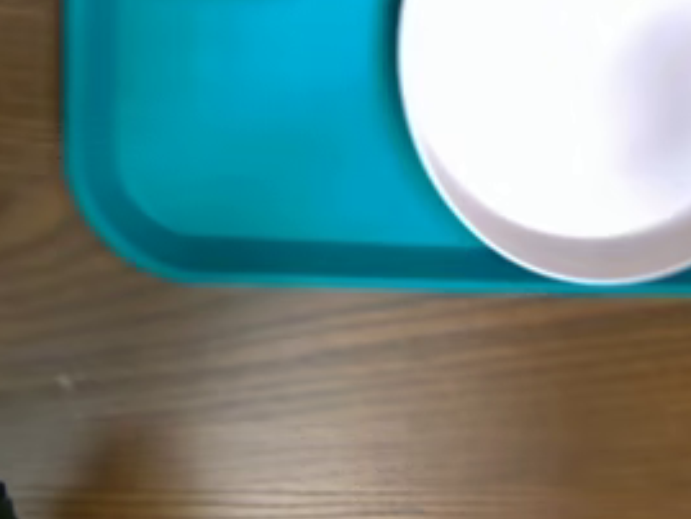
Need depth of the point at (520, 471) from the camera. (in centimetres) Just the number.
37.8
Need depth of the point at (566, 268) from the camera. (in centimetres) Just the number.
33.3
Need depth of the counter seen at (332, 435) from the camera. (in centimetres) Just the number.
35.6
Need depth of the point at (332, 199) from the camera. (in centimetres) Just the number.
32.5
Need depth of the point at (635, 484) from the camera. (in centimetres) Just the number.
39.1
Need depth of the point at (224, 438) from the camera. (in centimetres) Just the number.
34.8
